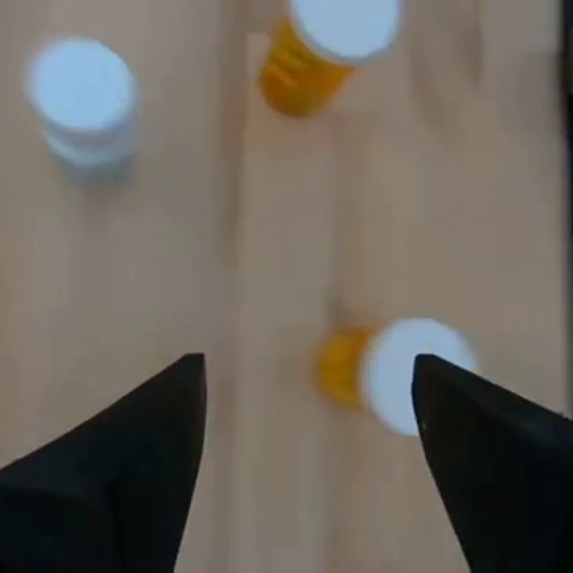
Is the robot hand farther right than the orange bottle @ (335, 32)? no
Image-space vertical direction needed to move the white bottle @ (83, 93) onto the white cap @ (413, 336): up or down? down
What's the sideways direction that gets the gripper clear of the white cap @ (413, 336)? left
